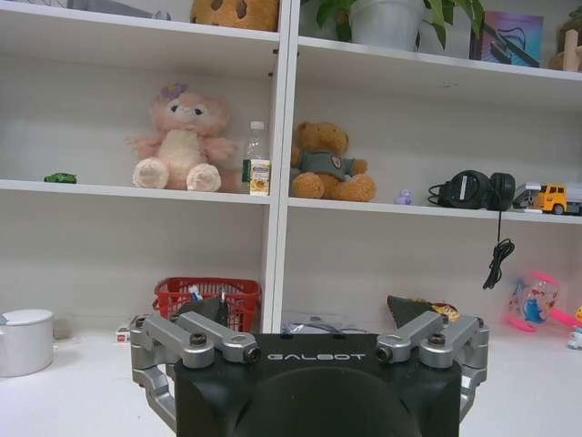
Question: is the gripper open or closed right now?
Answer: it's open, with its two fingers spread wide apart.

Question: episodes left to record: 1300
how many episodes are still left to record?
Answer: there are 1300 episodes left to record.

Question: Guess how far the spot at pixel (132,302) is from the lens. A rough figure will do. Spell it out.
Answer: ninety-six centimetres

Question: In this picture, how far from the camera is the spot at pixel (398,246)? A rough figure will do. Spell it out.
Answer: one hundred five centimetres

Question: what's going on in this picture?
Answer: a black and silver robot gripper faces white shelves holding stuffed animals, a bottle, headphones, toy vehicles and a few other household things.

Question: Is the car at (60,178) further back in the scene than the spot at pixel (485,276)? Write 1 for yes and 0 for no.
Answer: 0

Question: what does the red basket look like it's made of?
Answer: it looks like it's made of plastic.

